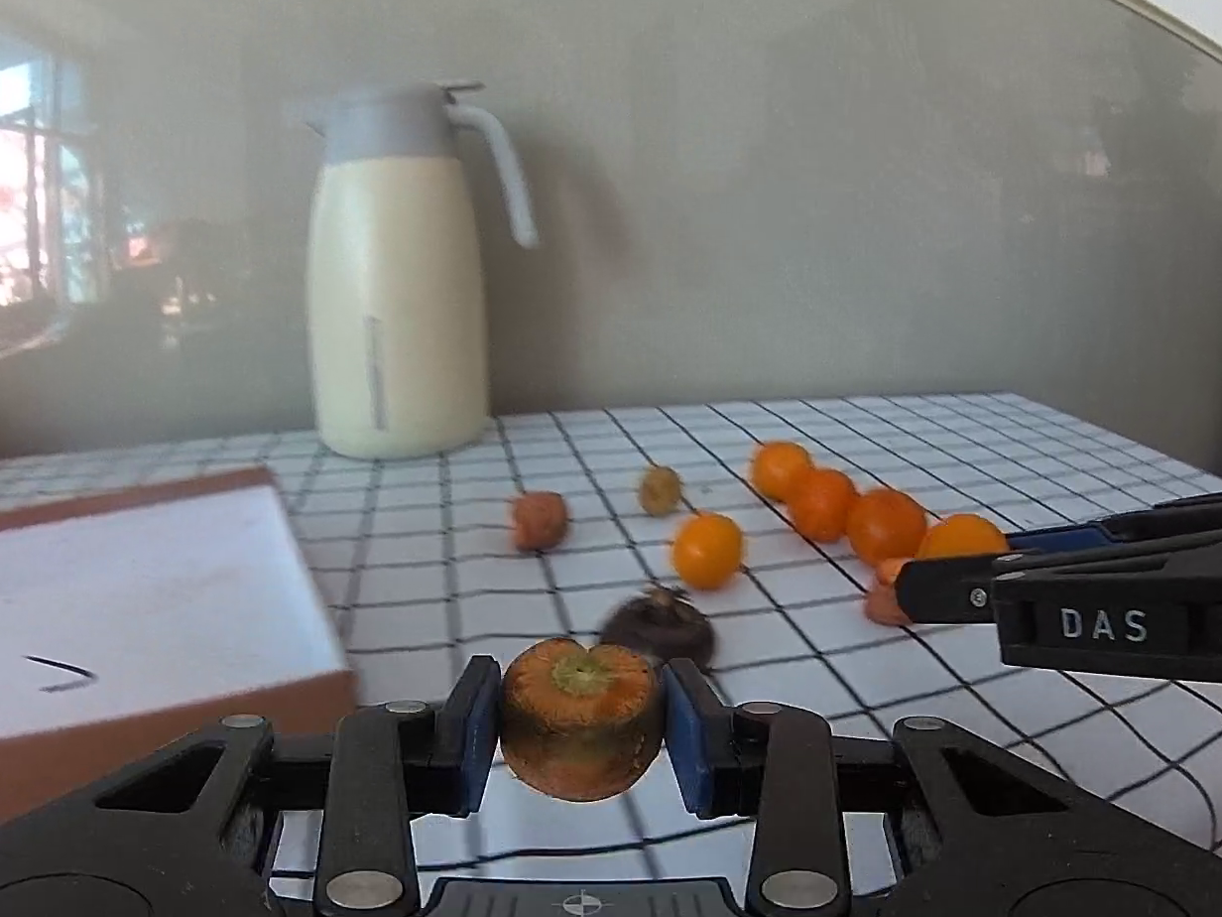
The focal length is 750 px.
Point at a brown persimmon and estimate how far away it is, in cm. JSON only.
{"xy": [580, 714], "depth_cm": 12.7}
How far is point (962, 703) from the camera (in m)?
0.24
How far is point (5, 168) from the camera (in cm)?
49.4
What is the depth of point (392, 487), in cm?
47.1
